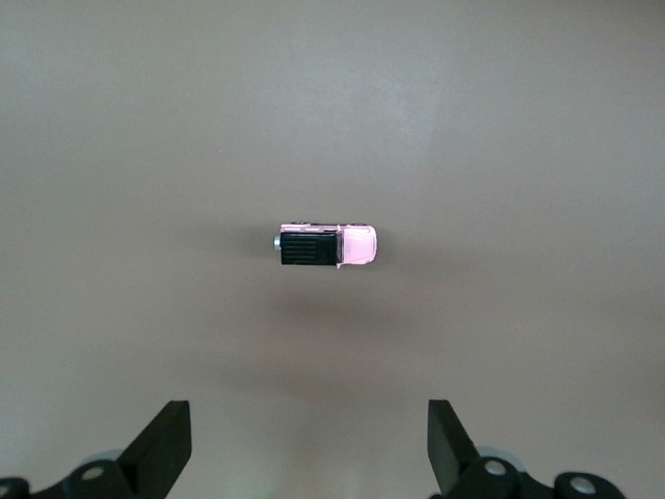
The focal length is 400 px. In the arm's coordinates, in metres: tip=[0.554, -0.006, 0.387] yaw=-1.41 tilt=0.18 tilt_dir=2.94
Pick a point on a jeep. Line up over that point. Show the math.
Jeep: pixel (329, 245)
Going straight down, the gripper lands at: (345, 229)
Gap right in the picture ≈ -0.019 m
Gap up in the picture ≈ -0.018 m
Picture right, in the arm's axes = (cos(yaw), sin(yaw)) = (cos(-1.41), sin(-1.41)) = (0.160, -0.987)
Picture up, in the arm's axes = (-sin(yaw), cos(yaw)) = (0.987, 0.160)
Move = gap right * picture right + gap up * picture up = -0.019 * (0.160, -0.987) + (-0.018) * (0.987, 0.160) = (-0.021, 0.016) m
New position = tip + move = (0.554, -0.006) + (-0.021, 0.016) = (0.533, 0.010) m
Distance to move = sqrt((-0.021)^2 + 0.016^2) = 0.026 m
Lined up before the move (within 0.02 m)? 0.026 >= 0.02, so no
